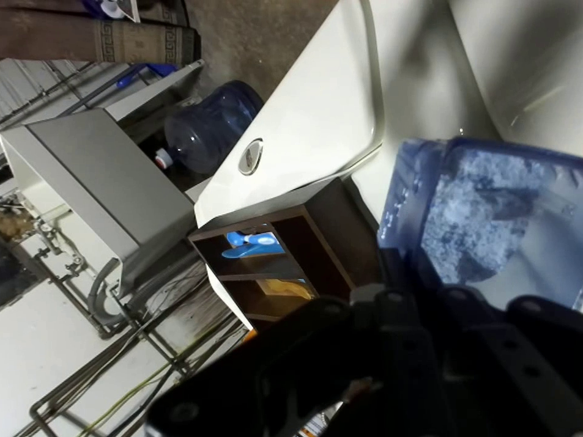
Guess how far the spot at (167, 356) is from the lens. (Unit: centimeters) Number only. 239
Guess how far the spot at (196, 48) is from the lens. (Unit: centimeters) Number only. 205
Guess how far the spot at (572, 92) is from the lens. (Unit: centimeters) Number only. 24
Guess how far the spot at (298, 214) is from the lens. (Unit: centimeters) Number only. 41
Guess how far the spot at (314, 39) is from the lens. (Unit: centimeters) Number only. 43
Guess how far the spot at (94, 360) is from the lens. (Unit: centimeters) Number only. 239
